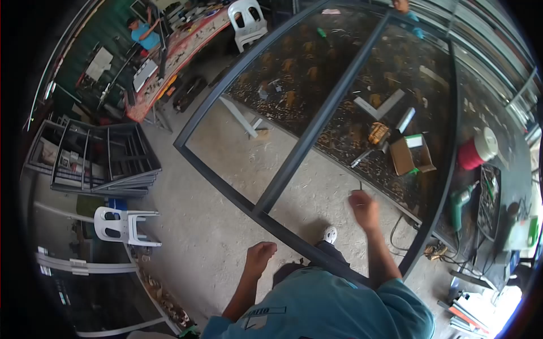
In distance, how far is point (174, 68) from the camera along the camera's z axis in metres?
1.341

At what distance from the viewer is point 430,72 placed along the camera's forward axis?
0.610 meters

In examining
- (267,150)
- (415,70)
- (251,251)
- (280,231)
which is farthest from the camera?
(267,150)

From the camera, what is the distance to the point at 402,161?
545mm

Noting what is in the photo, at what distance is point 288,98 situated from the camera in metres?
0.731

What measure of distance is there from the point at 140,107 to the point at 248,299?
195.8 cm

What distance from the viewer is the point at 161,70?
1198mm

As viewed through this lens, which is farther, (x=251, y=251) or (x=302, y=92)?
(x=302, y=92)

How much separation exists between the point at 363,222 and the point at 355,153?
0.280 meters

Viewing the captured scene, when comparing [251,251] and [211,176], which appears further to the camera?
[211,176]

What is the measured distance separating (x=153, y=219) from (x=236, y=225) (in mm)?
1208

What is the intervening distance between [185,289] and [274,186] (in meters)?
1.763

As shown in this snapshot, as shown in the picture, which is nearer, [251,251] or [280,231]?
[251,251]

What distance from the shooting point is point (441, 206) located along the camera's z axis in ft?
1.409

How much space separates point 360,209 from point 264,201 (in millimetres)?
321

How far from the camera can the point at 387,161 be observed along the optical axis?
0.566 meters

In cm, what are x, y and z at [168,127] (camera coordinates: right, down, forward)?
(-155.4, -51.3, 186.2)

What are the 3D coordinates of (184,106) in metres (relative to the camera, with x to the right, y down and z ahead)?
(-1.319, -0.773, 1.860)

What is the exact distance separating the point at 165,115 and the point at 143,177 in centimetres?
93.8

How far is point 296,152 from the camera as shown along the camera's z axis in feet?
2.001

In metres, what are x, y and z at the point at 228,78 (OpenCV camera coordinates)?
(-0.330, -0.488, 0.845)

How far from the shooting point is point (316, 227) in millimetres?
1279

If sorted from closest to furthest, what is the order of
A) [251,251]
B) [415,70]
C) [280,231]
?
[251,251]
[280,231]
[415,70]
